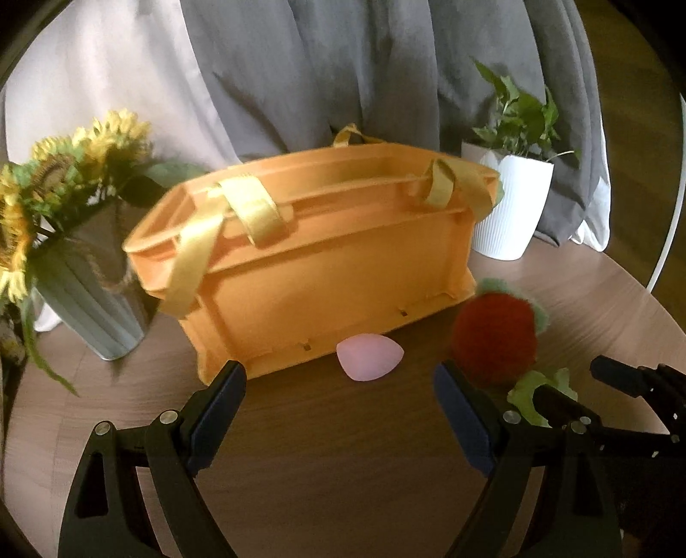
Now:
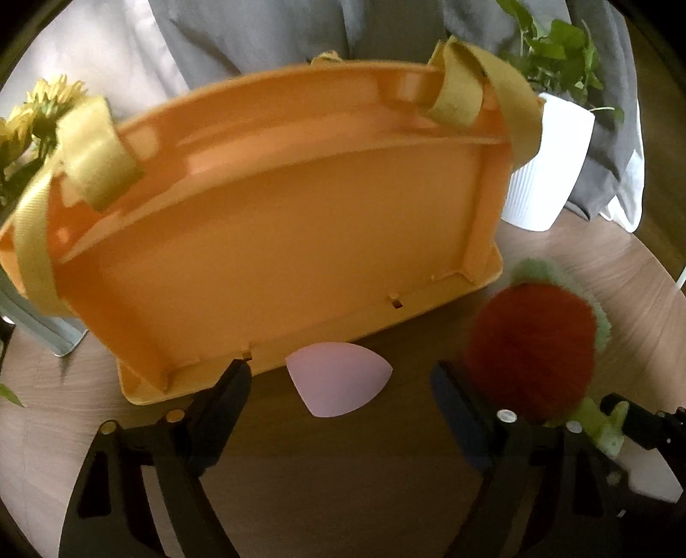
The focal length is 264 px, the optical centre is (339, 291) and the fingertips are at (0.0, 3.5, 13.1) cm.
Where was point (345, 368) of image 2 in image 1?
[375, 350]
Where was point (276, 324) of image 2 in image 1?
[326, 325]
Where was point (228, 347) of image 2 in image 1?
[292, 341]
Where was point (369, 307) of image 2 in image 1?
[385, 315]
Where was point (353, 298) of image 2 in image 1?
[376, 308]
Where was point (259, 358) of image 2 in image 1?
[314, 348]
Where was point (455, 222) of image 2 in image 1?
[440, 259]
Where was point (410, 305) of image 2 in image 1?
[412, 314]
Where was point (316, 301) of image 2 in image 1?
[353, 310]
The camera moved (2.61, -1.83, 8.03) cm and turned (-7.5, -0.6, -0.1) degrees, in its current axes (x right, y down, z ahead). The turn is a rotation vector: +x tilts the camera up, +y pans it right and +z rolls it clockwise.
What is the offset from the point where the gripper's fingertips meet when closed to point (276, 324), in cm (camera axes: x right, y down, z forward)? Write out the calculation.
Same point in image 1: (326, 325)
Lens distortion: small
Corrected for the turn = (326, 325) rotated by (7.5, 0.6, 0.1) degrees = (329, 290)
Shift in x = 329 - 276 = 53 px
Pixels from centre = 329 - 339 = -10 px
Depth = (focal length × move right - pixels from centre × move ahead) / shift = (264 × 2.61 - (-10) × 8.03) / 53 = (689.04 - (-80.3)) / 53 = 769.34 / 53 = 14.5 cm
Right of the camera ≈ -3.6 cm
Down from the camera ≈ 1.9 cm
From the fingertips = (right, down, depth) - fingertips = (-3.6, 1.9, 14.5) - (0.0, 3.5, 13.1) = (-3.6, -1.6, 1.4) cm
Would closing now pinch that exact spot? no
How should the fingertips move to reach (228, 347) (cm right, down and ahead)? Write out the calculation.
Same point in image 1: (292, 341)
Lens distortion: too large to triangulate
Depth ≈ 13.8 cm
Right of the camera ≈ -6.3 cm
Down from the camera ≈ 3.2 cm
From the fingertips = (right, down, depth) - fingertips = (-6.3, 3.2, 13.8) - (0.0, 3.5, 13.1) = (-6.3, -0.3, 0.7) cm
Would closing now pinch that exact spot? no
